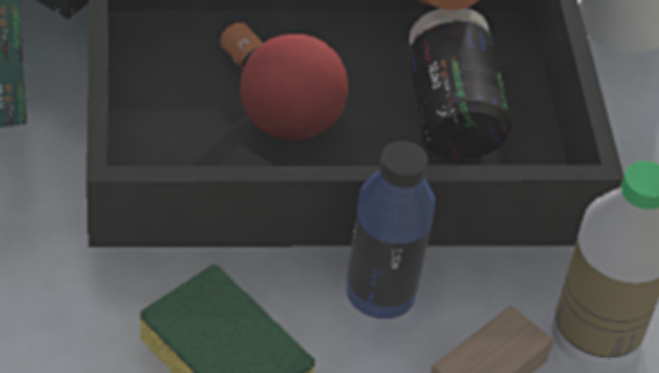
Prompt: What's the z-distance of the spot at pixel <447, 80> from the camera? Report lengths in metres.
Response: 1.31m

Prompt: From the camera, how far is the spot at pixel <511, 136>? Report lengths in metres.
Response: 1.36m

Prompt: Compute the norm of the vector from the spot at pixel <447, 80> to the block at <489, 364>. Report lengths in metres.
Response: 0.23m

